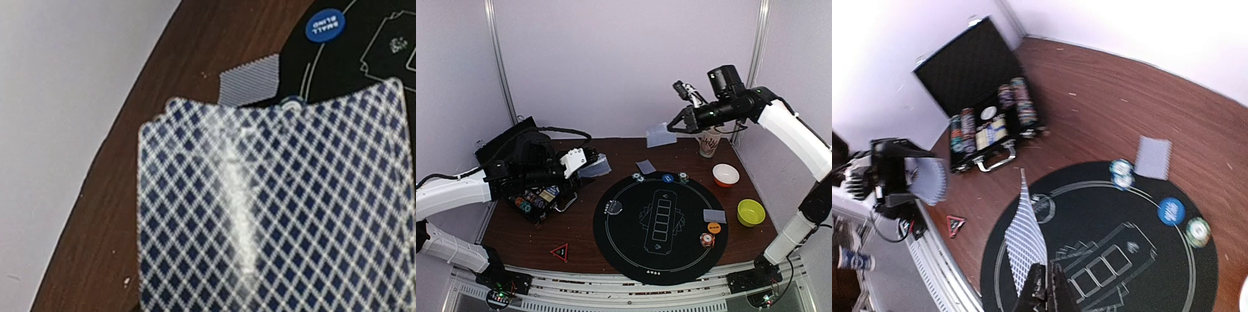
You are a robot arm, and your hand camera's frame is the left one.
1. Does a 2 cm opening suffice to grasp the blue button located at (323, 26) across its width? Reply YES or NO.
NO
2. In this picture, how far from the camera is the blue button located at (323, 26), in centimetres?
Roughly 45.9 cm from the viewpoint.
